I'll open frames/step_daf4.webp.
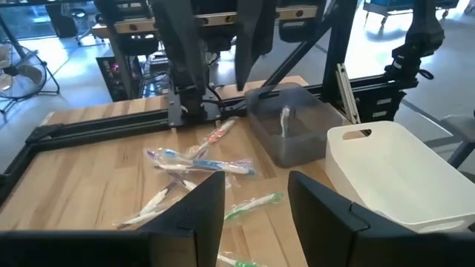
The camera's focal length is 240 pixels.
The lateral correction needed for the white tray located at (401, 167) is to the right.
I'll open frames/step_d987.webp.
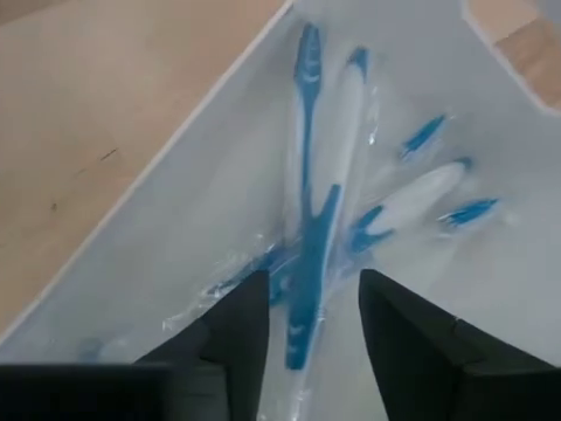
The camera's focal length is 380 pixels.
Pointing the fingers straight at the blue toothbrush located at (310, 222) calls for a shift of 0.1 cm left and 0.2 cm up.
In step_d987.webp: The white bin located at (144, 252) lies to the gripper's left.
